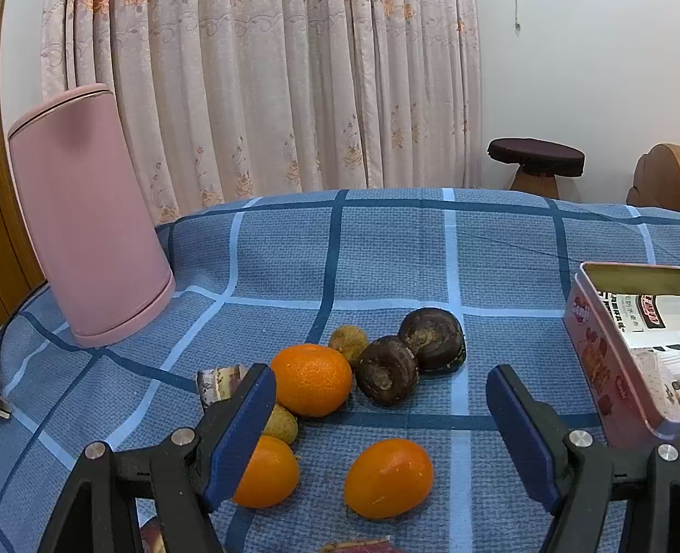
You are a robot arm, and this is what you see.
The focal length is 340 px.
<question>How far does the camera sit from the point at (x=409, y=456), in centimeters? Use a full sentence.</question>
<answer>The depth of the point at (x=409, y=456) is 12.5cm.</answer>
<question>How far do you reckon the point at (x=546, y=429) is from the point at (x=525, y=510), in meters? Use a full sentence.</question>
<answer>distance from the point at (x=546, y=429) to the point at (x=525, y=510) is roughly 0.088m</answer>
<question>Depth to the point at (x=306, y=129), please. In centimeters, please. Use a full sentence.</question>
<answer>The point at (x=306, y=129) lies at roughly 117.3cm from the camera.</answer>
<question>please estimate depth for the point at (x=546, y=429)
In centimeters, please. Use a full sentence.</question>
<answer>Relative to the camera, the point at (x=546, y=429) sits at a depth of 6.7cm.</answer>
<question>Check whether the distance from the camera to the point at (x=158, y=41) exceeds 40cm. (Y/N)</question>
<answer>Y</answer>
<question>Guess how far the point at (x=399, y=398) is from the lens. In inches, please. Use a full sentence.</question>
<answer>The camera sees the point at (x=399, y=398) at a depth of 6.9in.</answer>
